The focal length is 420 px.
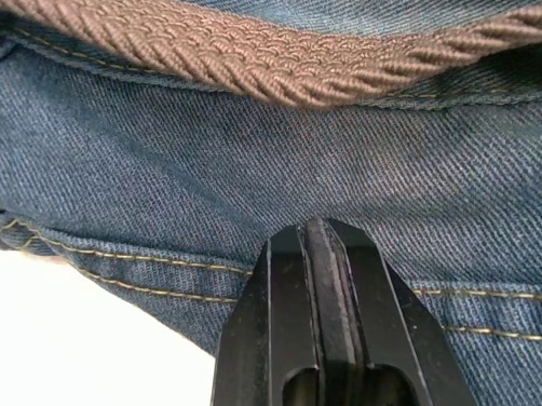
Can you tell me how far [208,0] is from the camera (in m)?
0.105

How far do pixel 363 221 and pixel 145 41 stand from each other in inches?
2.27

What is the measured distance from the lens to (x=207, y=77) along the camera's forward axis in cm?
8.3

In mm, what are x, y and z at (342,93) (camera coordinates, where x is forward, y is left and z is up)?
(82, -14, 21)

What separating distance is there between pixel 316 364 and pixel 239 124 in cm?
5.7

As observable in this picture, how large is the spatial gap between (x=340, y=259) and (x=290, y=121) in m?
0.035

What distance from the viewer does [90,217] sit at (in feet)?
0.328

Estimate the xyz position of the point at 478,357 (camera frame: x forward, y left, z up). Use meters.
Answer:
(0.081, -0.041, -0.030)

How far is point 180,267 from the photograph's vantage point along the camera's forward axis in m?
0.101

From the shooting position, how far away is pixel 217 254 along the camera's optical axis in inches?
4.01

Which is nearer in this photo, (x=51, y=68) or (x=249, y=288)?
(x=249, y=288)

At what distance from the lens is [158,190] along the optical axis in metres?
0.100

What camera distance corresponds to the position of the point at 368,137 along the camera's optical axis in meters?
0.090

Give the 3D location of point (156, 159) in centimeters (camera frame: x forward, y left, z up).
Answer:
(10.0, 2.7, 1.0)

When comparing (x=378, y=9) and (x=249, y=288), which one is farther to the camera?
(x=378, y=9)

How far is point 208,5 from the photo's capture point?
4.07 inches

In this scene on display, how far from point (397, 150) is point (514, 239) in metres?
0.029

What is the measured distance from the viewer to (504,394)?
0.256 feet

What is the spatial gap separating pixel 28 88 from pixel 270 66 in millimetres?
58

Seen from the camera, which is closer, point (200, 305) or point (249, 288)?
point (249, 288)
